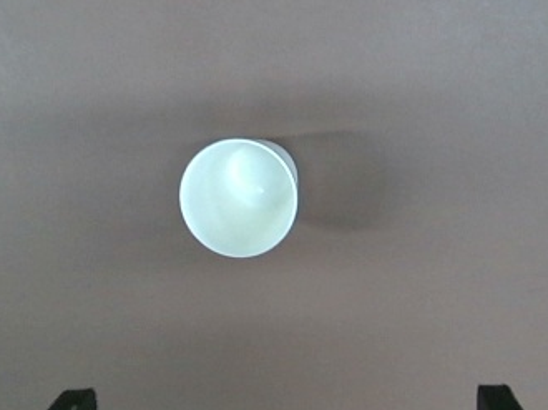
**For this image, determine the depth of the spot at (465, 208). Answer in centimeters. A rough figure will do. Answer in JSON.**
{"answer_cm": 47}

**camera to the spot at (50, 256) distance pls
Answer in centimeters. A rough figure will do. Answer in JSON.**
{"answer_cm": 54}

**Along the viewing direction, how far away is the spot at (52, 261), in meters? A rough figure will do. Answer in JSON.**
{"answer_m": 0.54}

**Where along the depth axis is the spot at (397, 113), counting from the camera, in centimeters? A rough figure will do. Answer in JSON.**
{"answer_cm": 46}

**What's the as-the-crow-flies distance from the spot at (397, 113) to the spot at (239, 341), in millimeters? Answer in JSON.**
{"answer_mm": 219}

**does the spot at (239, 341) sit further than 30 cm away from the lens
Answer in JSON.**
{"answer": true}

